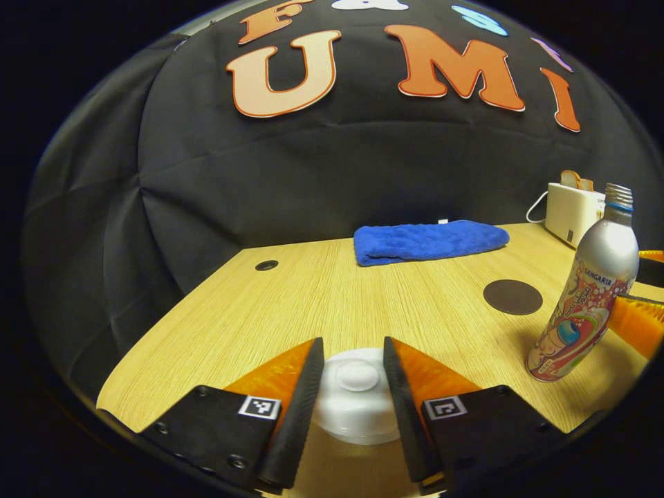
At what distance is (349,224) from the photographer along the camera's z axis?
551 mm

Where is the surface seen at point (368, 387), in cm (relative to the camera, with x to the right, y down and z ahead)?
(2.0, 9.7, 10.8)

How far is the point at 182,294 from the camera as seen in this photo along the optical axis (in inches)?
25.01

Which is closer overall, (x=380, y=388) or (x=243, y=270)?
(x=380, y=388)

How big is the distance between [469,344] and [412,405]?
0.171 meters

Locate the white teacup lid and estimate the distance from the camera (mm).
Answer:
(355, 398), 104 mm

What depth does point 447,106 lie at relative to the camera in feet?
1.151

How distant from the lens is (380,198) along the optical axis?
1.660ft

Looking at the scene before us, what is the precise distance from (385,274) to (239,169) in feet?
1.489

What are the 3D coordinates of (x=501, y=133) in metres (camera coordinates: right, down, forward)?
(0.419, -0.337, 0.352)

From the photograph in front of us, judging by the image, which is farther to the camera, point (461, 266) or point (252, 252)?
point (252, 252)

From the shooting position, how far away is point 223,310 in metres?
0.333

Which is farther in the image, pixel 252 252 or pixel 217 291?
pixel 252 252

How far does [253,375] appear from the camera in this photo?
0.312 ft

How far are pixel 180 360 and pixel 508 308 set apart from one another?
446 millimetres

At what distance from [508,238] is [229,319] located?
0.570m

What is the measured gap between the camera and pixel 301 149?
467mm

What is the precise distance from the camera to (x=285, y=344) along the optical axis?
0.802ft
